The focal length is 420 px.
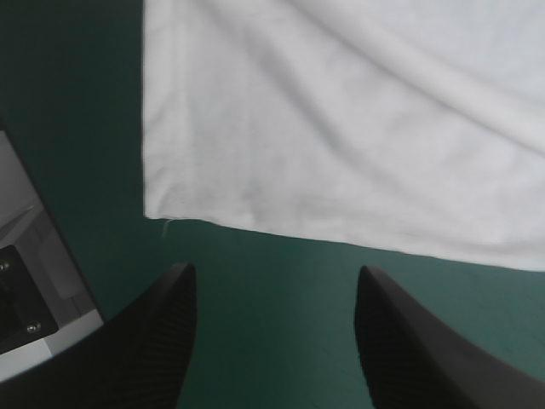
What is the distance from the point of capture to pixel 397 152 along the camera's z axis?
0.209m

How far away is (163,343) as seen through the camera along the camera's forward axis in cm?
9.2

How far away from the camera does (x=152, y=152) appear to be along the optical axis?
0.732 ft

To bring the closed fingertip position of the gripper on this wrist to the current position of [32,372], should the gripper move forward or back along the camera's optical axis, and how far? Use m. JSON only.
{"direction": "back", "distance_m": 0.054}

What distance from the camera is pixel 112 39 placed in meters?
0.215

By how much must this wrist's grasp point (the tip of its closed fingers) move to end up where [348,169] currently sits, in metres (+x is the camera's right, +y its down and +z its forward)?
(0.038, -0.040, 0.093)

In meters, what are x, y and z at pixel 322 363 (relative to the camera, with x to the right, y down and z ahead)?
(0.028, 0.098, 0.232)

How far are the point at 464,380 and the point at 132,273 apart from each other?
0.649 feet

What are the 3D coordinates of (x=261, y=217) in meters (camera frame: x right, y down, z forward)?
(-0.006, 0.018, 0.223)

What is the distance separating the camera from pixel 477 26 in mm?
199

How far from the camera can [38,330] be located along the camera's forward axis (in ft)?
0.809

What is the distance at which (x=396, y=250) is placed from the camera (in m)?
0.219

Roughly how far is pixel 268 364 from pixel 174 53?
17.4 cm

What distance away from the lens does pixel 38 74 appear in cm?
22.0

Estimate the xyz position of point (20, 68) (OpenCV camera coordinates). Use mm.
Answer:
(-130, -60, 219)

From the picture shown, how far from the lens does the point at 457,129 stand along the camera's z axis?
20.6 cm

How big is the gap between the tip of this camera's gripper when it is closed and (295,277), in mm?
107

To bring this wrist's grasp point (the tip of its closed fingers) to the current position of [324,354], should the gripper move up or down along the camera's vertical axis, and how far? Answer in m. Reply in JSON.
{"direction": "down", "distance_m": 0.061}

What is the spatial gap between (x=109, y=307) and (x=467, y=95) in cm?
21.8

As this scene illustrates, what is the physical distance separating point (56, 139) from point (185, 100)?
0.072 meters

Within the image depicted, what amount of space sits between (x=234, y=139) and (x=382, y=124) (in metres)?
0.075

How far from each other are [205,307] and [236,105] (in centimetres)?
11.1
